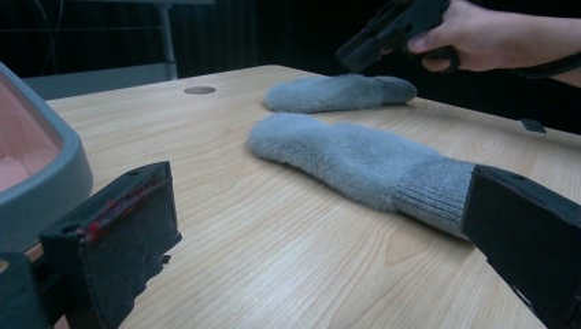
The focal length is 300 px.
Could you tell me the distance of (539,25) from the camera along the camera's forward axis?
29.7cm

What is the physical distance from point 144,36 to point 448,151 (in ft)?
5.353

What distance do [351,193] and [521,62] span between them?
25.9 centimetres

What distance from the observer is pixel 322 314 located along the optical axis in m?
0.144

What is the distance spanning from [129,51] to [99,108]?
1.353m

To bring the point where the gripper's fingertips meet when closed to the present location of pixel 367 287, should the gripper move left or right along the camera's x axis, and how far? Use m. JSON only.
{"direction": "right", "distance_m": 0.032}

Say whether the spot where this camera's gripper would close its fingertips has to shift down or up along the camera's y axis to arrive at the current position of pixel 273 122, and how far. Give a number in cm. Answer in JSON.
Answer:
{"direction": "up", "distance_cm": 4.8}

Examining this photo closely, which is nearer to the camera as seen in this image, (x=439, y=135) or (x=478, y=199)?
(x=478, y=199)

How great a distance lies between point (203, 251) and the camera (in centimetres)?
17.7

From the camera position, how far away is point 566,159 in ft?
1.012

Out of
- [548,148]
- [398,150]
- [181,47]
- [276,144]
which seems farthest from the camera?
[181,47]

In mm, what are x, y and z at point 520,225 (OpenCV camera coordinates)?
(56, 15, 72)

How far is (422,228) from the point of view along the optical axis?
20.4 cm

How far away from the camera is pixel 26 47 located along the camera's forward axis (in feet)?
4.291

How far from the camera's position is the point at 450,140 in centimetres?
34.3

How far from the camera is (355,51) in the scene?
353mm

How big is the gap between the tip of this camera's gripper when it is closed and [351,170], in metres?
0.122

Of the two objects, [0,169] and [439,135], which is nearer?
[0,169]

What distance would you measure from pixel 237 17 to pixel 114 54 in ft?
2.286

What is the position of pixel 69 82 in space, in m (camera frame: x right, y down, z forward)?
(-1.018, -0.376, 1.355)

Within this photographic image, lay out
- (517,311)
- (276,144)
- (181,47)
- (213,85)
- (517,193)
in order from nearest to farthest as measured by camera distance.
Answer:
(517,193) → (517,311) → (276,144) → (213,85) → (181,47)

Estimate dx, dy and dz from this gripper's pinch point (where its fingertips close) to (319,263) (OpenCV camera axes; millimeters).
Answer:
(7, 50, 59)

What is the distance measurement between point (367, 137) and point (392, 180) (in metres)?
0.048

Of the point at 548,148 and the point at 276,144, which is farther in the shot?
the point at 548,148

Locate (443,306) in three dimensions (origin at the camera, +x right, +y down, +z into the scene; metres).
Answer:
(0.078, 0.072, 0.151)

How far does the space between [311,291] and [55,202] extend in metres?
0.121

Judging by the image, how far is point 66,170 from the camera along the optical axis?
8.4 centimetres
